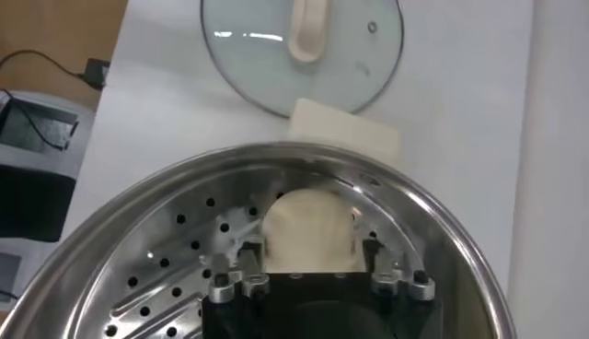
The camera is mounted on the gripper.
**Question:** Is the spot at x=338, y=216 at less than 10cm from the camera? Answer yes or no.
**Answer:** No.

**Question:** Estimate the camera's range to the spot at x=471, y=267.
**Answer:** Close to 19.5cm.

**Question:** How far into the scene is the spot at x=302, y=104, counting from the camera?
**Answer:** 20.5cm, roughly.

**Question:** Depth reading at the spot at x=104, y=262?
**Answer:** Close to 20.4cm.

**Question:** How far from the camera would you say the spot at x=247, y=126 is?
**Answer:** Approximately 39.4cm.

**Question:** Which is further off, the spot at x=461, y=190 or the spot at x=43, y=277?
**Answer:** The spot at x=461, y=190 is further.

